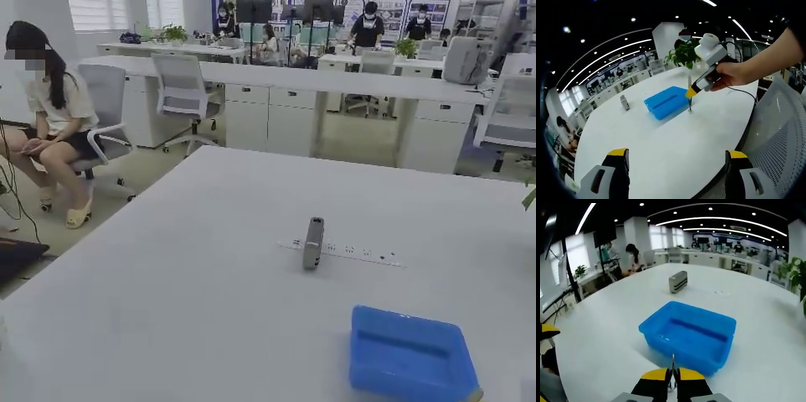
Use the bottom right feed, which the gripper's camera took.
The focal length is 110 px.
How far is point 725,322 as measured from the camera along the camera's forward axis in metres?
0.21

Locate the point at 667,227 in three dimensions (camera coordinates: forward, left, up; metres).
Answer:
(5.180, 0.279, 4.381)

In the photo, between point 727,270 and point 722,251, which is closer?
point 727,270

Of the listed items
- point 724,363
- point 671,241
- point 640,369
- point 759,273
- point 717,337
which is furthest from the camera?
point 671,241

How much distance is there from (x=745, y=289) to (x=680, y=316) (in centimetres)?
42.2

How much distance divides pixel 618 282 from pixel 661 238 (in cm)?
559.3

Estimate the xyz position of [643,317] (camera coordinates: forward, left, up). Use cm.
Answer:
(31.6, 8.8, -4.5)

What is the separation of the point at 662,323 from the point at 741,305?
291 mm

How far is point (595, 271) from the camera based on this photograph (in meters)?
2.02

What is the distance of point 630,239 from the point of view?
3.49 meters

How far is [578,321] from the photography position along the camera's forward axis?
32.2 cm

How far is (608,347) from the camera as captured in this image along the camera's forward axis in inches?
8.52

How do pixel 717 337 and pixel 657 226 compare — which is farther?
pixel 657 226

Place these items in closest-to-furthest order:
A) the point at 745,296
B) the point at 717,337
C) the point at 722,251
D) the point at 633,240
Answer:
the point at 717,337 → the point at 745,296 → the point at 633,240 → the point at 722,251

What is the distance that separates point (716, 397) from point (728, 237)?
599.9 cm

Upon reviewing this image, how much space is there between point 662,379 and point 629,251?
7.586 feet

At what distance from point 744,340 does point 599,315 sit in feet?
1.56

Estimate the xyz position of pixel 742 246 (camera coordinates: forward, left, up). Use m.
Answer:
(3.823, -3.184, 2.749)

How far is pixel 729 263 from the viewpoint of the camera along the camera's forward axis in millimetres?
3793

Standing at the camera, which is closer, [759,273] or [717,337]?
[717,337]

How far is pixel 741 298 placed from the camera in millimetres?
392

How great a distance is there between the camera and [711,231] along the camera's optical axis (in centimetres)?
488.8

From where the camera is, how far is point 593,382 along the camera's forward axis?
0.13 metres
